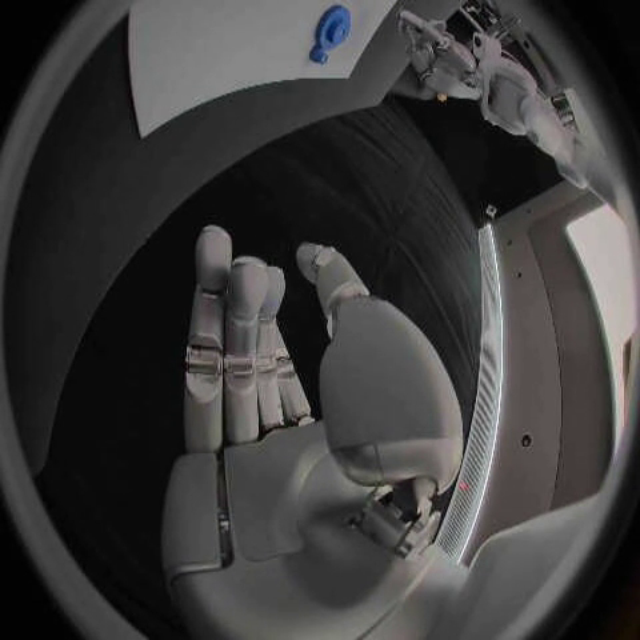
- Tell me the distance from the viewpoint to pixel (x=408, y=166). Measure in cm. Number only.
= 129
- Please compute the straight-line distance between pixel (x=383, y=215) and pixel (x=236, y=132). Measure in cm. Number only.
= 104
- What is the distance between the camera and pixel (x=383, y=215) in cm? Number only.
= 101
